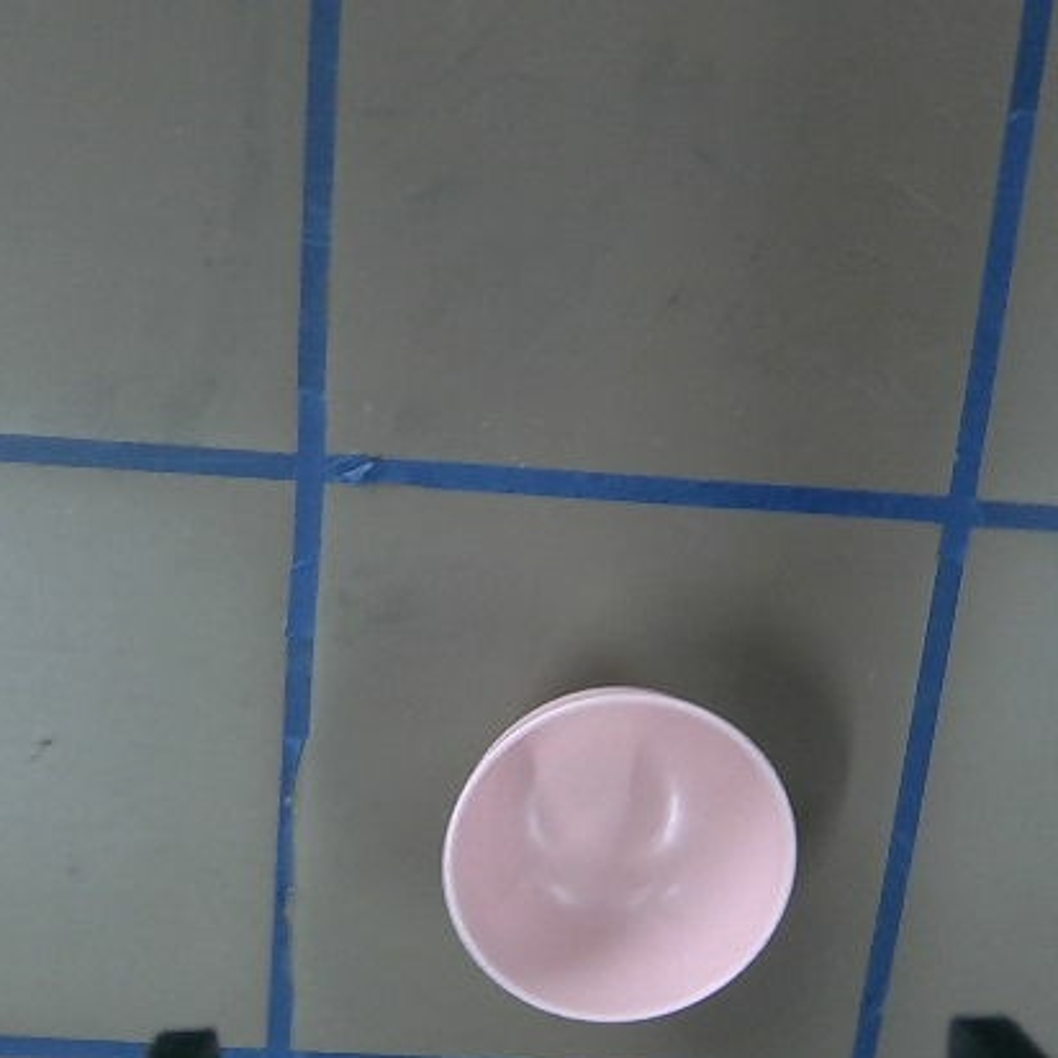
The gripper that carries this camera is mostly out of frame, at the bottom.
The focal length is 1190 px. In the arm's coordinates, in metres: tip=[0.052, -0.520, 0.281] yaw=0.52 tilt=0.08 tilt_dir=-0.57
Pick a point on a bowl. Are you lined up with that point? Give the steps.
Bowl: at (622, 833)
Where the gripper would land: (499, 648)
Error right in the image ~ 0.046 m
Error up in the image ~ -0.073 m
Image right, in the arm's axes = (cos(yaw), sin(yaw)) = (cos(0.52), sin(0.52)) = (0.868, 0.497)
Image up, in the arm's axes = (-sin(yaw), cos(yaw)) = (-0.497, 0.868)
Move = error right * image right + error up * image up = 0.046 * (0.868, 0.497) + (-0.073) * (-0.497, 0.868) = (0.076, -0.041) m
New position = tip + move = (0.052, -0.520) + (0.076, -0.041) = (0.128, -0.561) m
Distance to move = sqrt(0.076**2 + (-0.041)**2) = 0.086 m
Lined up (within 0.02 m)? 0.086 >= 0.02, so no
